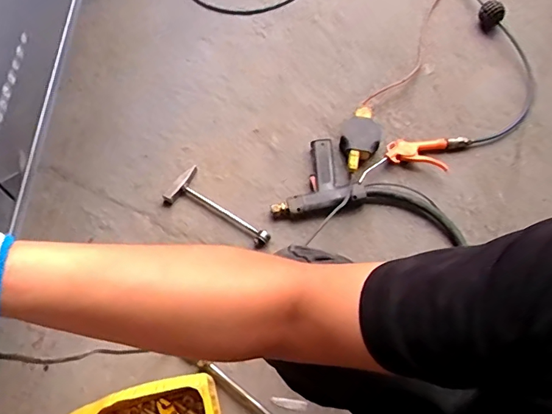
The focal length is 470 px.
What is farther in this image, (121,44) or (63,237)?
(121,44)

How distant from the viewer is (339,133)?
103.0 cm

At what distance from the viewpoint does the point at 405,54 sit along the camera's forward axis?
114.0cm

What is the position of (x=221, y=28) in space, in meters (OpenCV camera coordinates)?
(-0.139, -0.457, 1.192)

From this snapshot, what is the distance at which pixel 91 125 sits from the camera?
107.5cm

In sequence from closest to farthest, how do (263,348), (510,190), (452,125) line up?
1. (263,348)
2. (510,190)
3. (452,125)

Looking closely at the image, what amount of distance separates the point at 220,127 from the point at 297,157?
0.632 ft

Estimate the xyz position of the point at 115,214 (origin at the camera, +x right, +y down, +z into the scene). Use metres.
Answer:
(-0.346, 0.015, 1.006)

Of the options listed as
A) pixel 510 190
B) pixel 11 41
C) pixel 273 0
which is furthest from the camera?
pixel 273 0

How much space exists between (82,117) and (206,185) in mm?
351

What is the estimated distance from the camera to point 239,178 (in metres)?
1.036

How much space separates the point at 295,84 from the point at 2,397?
0.876m

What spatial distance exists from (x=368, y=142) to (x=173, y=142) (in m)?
0.439

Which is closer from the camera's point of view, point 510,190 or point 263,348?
point 263,348

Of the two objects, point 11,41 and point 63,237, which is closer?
point 11,41

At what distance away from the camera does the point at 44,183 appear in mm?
1051

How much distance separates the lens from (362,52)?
1.157 m

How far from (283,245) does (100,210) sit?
40.7 centimetres

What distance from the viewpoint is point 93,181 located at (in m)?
1.037

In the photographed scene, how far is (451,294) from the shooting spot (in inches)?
10.81

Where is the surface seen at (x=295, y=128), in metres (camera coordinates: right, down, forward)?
(0.046, -0.182, 1.082)

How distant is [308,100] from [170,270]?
87.6 centimetres

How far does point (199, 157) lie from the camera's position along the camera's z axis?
1041mm
